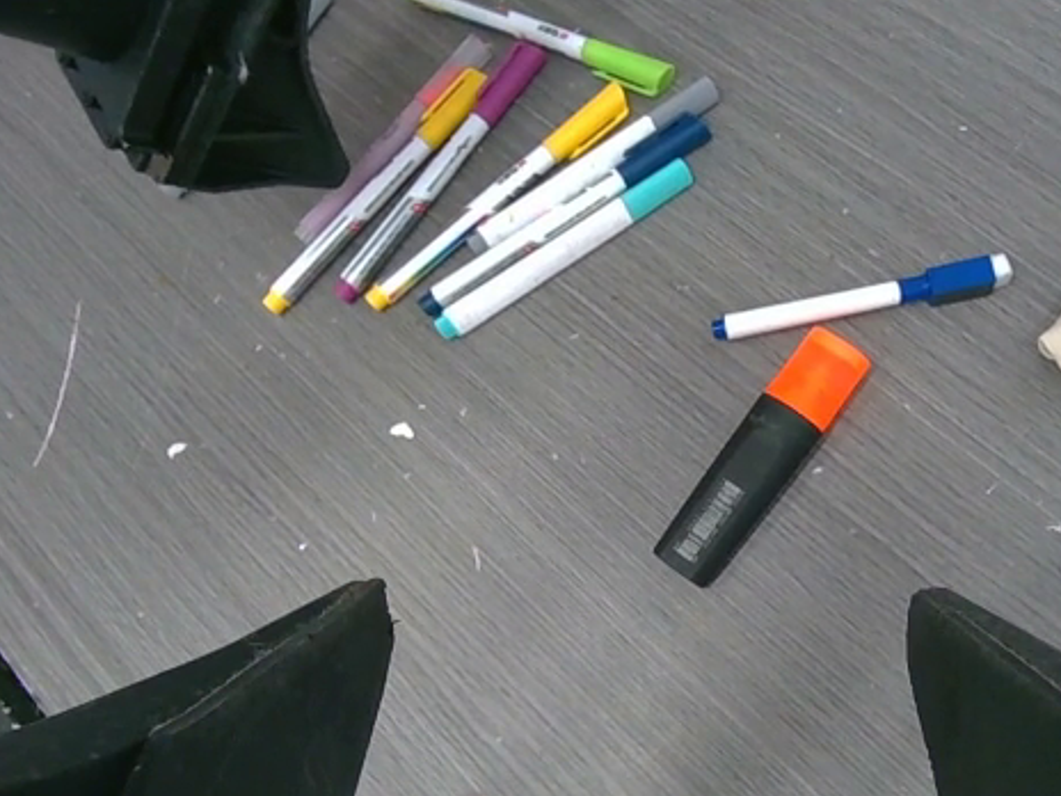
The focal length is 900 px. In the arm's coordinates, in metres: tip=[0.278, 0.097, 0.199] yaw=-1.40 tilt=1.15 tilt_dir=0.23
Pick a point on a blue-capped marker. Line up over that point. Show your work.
Blue-capped marker: at (956, 282)
Spot straight below the gripper: (726, 680)
Error right in the picture ≈ 0.092 m
Error up in the picture ≈ 0.143 m
Picture right, in the arm's axes = (cos(yaw), sin(yaw)) = (cos(-1.40), sin(-1.40)) = (0.170, -0.985)
Picture up, in the arm's axes = (-sin(yaw), cos(yaw)) = (0.985, 0.170)
Move = error right · picture right + error up · picture up = 0.092 · (0.170, -0.985) + 0.143 · (0.985, 0.170) = (0.156, -0.066) m
Goal = tip + move = (0.278, 0.097) + (0.156, -0.066) = (0.434, 0.031) m
Length of the move = √(0.156² + (-0.066)²) = 0.169 m
Lined up already (within 0.02 m)? 0.169 ≥ 0.02, so no
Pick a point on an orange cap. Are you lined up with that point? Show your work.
Orange cap: at (817, 373)
Spot straight below the gripper: (726, 680)
Error right in the picture ≈ 0.038 m
Error up in the picture ≈ 0.109 m
Picture right, in the arm's axes = (cos(yaw), sin(yaw)) = (cos(-1.40), sin(-1.40)) = (0.170, -0.985)
Picture up, in the arm's axes = (-sin(yaw), cos(yaw)) = (0.985, 0.170)
Move = error right · picture right + error up · picture up = 0.038 · (0.170, -0.985) + 0.109 · (0.985, 0.170) = (0.114, -0.019) m
Goal = tip + move = (0.278, 0.097) + (0.114, -0.019) = (0.392, 0.078) m
Length of the move = √(0.114² + (-0.019)²) = 0.116 m
Lined up (within 0.02 m)? 0.116 ≥ 0.02, so no
